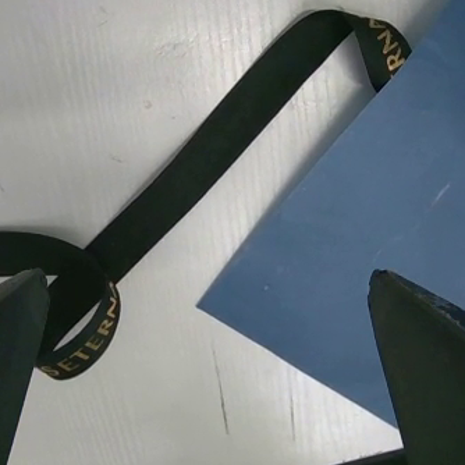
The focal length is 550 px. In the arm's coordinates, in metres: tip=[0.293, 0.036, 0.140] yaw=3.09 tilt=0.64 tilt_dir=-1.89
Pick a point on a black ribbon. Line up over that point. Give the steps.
Black ribbon: at (89, 273)
Where the gripper would land: (161, 189)
Offset right in the picture ≈ -0.036 m
Offset up in the picture ≈ -0.040 m
Picture right, in the arm's axes = (cos(yaw), sin(yaw)) = (cos(3.09), sin(3.09)) = (-0.999, 0.052)
Picture up, in the arm's axes = (-sin(yaw), cos(yaw)) = (-0.052, -0.999)
Move = offset right * picture right + offset up * picture up = -0.036 * (-0.999, 0.052) + (-0.040) * (-0.052, -0.999) = (0.038, 0.038) m
Target = tip + move = (0.293, 0.036) + (0.038, 0.038) = (0.331, 0.074) m
Distance to move = sqrt(0.038^2 + 0.038^2) = 0.054 m
Lined up before the move (within 0.02 m)? 0.054 >= 0.02, so no
